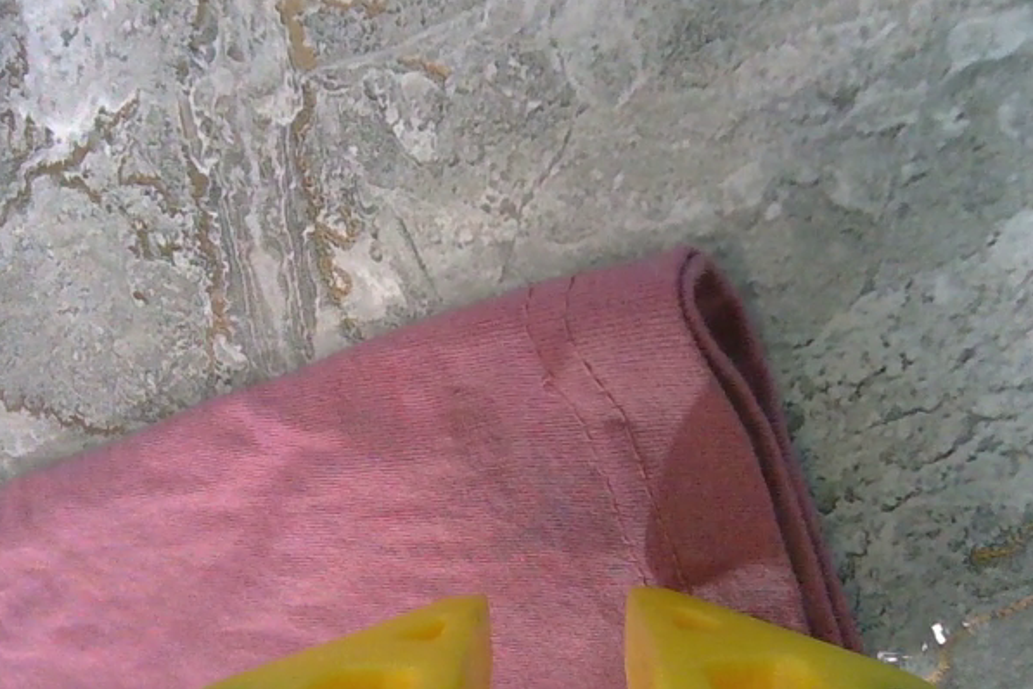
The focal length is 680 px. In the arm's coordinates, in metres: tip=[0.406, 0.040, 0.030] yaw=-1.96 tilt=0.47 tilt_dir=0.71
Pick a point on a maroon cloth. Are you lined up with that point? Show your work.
Maroon cloth: at (554, 445)
Spot straight below the gripper: (582, 590)
Gap right in the image: about -0.002 m
Gap up in the image: about 0.024 m
Image right, in the arm's axes = (cos(yaw), sin(yaw)) = (cos(-1.96), sin(-1.96)) = (-0.379, -0.925)
Image up, in the arm's axes = (-sin(yaw), cos(yaw)) = (0.925, -0.379)
Move = gap right * image right + gap up * image up = -0.002 * (-0.379, -0.925) + 0.024 * (0.925, -0.379) = (0.023, -0.007) m
Target = tip + move = (0.406, 0.040) + (0.023, -0.007) = (0.429, 0.033) m
Distance to move = sqrt(0.023^2 + (-0.007)^2) = 0.024 m
Lined up (within 0.02 m)? 0.024 >= 0.02, so no
